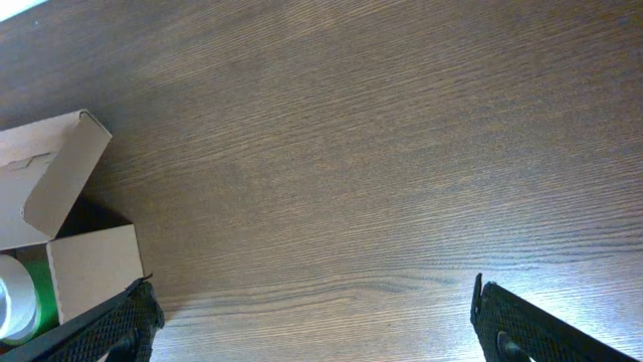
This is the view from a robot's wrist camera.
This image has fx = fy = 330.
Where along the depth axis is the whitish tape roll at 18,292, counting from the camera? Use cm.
34.0 cm
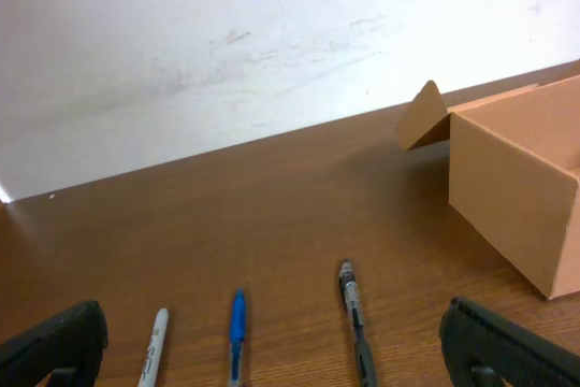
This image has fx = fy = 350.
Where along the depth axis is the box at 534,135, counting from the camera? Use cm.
33.2 cm
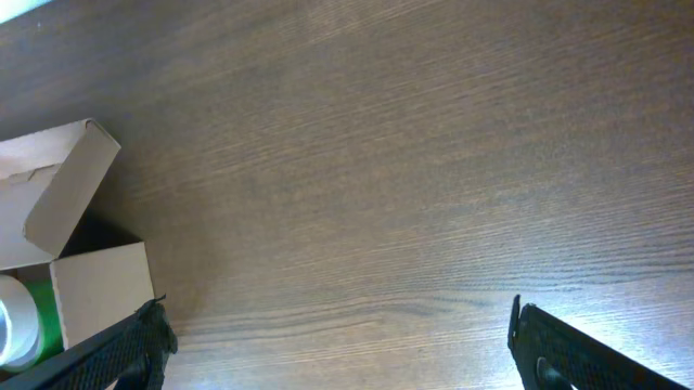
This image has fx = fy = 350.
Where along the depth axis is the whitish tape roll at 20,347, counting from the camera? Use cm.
34.4 cm
